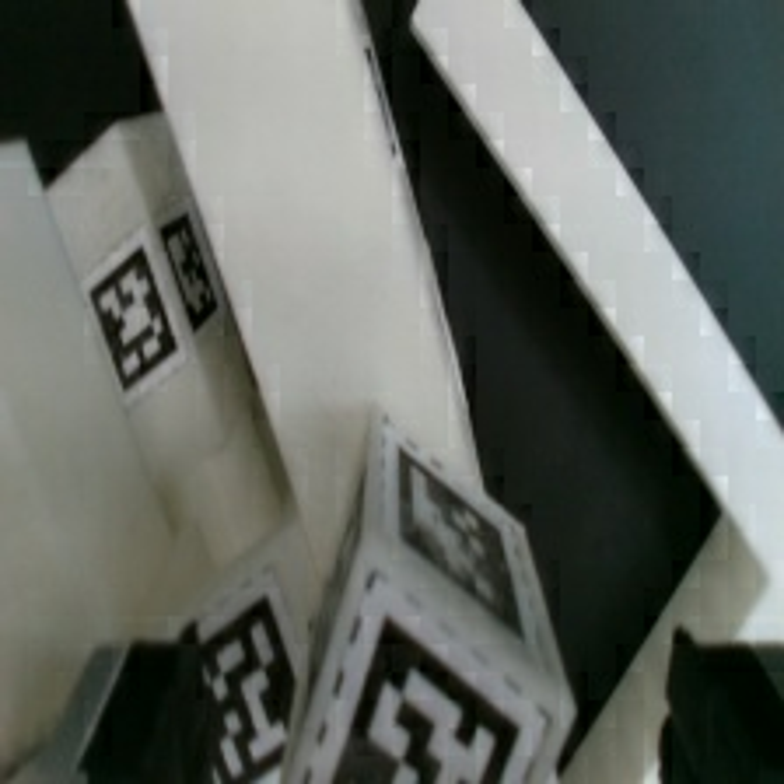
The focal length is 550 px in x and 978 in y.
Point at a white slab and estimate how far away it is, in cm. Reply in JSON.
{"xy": [323, 260], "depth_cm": 9.4}
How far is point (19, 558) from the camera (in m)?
0.10
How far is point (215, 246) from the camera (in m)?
0.09
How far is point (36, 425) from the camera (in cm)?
10.5
